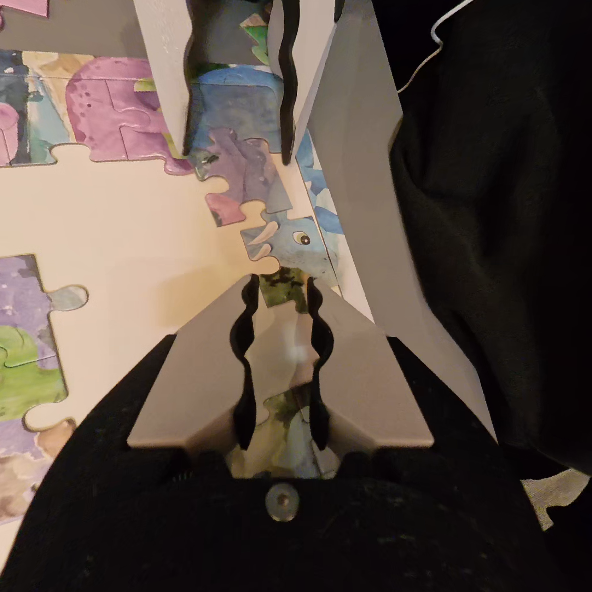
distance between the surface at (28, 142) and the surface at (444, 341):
9.9 inches
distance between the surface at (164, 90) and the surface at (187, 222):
2.3 inches
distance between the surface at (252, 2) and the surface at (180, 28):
4.6 inches
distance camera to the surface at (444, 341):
7.6 inches
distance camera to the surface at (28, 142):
5.1 inches
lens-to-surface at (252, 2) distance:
7.8 inches
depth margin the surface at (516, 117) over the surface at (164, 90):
1.5 inches
